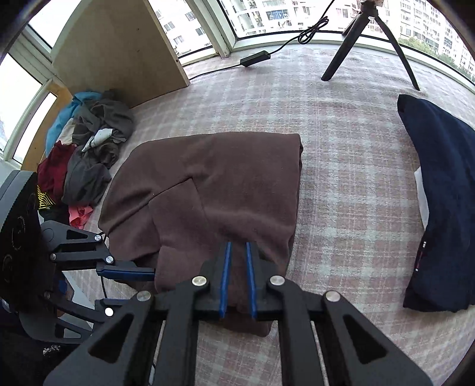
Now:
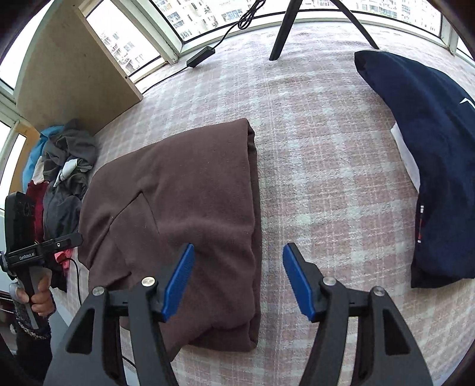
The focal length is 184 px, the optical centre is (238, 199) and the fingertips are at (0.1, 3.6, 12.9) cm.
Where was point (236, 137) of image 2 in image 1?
[289, 150]
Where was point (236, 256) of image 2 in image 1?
[278, 252]
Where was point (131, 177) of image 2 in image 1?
[179, 161]
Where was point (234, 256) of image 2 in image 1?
[277, 252]
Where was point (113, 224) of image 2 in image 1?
[153, 200]
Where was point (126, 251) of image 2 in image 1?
[164, 228]
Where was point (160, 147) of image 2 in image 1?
[213, 140]
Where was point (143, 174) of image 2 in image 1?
[194, 161]
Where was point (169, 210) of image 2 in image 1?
[220, 201]
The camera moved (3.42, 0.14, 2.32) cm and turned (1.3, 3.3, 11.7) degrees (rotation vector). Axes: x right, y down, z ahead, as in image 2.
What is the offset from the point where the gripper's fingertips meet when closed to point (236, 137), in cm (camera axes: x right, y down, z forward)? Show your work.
In image 1: (289, 150)
Lens distortion: too large to triangulate
Depth by eye ≈ 15.2 cm
Right of the camera ≈ -0.2 cm
Down from the camera ≈ -5.3 cm
Offset = (right, down, depth) - fingertips = (-0.2, -5.3, 15.2) - (0.1, 3.6, 12.9) = (-0.3, -8.9, 2.3) cm
Is that point where the fingertips would close? no
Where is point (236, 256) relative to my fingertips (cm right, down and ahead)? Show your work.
In image 1: (278, 252)
Lens distortion: small
Without the rotation = (278, 252) rotated by (-1.3, -3.3, -11.7) degrees = (278, 248)
Disparity in x = 278 - 236 = 42 px
Pixels from centre = 278 - 238 = 40 px
Depth = (focal length * move right - pixels from centre * move ahead) / disparity = (184 * 3.42 - 40 * 2.32) / 42 = (629.28 - 92.8) / 42 = 536.48 / 42 = 12.8 cm
Right of the camera = (x - centre x) * depth / focal length = (236 - 238) * 12.8 / 184 = -0.1 cm
Down from the camera = (y - centre y) * depth / focal length = (256 - 199) * 12.8 / 184 = 4.0 cm
Offset = (right, down, depth) - fingertips = (-0.1, 4.0, 12.8) - (0.1, 3.6, 12.9) = (-0.2, 0.4, -0.1) cm
Is that point where the fingertips would close? yes
